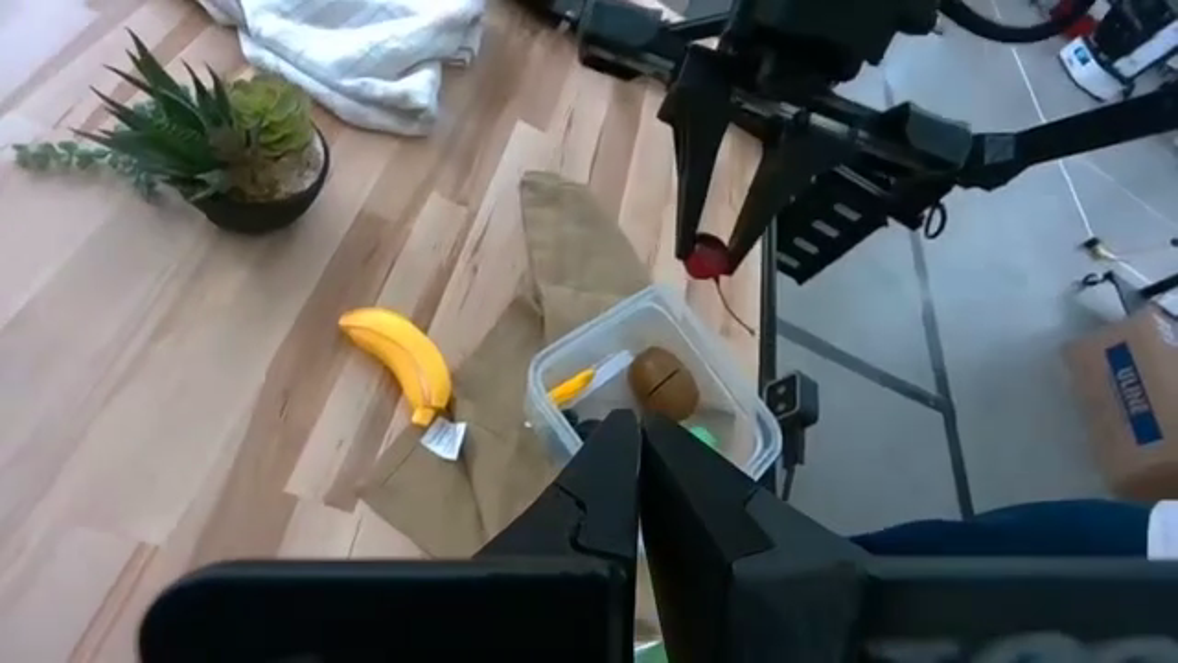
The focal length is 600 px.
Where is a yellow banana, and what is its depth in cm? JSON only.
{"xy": [381, 332], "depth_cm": 41.7}
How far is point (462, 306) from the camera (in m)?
0.49
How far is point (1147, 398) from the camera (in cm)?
257.2
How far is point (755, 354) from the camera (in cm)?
62.5
